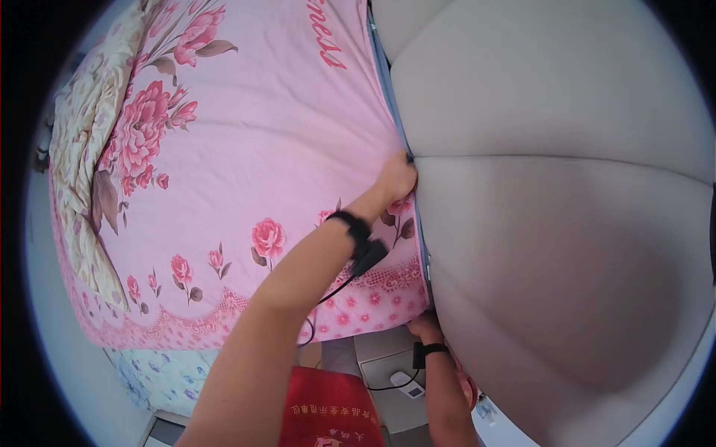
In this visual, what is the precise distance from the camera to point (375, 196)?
1.093ft

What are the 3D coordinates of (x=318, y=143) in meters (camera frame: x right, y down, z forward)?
(-0.112, -0.170, 0.403)

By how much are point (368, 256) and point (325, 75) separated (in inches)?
14.53

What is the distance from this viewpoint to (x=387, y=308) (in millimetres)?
507

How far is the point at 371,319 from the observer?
50.7cm

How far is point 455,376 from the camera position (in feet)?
1.218

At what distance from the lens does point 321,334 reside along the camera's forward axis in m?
0.510

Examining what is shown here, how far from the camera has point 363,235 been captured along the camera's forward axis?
328mm

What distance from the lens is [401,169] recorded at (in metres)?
0.381

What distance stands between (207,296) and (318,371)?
350mm

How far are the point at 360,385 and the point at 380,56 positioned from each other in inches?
32.46

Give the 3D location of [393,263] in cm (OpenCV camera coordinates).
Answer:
(3.3, 6.4, 48.4)

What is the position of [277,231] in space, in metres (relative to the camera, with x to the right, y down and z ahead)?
(-0.200, -0.004, 0.428)

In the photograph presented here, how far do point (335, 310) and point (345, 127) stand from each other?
0.384 m

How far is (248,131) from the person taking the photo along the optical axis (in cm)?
37.1

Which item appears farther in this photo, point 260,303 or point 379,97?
point 379,97

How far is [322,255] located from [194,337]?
56.2 centimetres

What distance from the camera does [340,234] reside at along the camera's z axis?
0.294 m

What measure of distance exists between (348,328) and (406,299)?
0.506 ft
